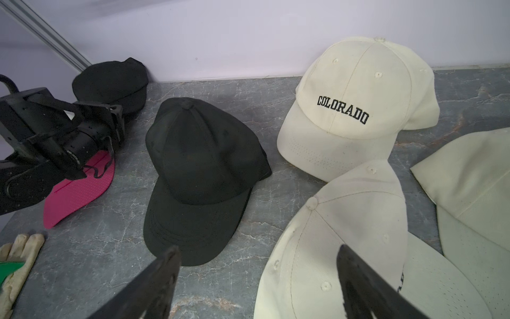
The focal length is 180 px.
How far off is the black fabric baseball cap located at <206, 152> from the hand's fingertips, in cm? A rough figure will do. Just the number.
17
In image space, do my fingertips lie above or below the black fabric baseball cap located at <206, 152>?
below
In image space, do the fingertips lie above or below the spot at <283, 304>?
above
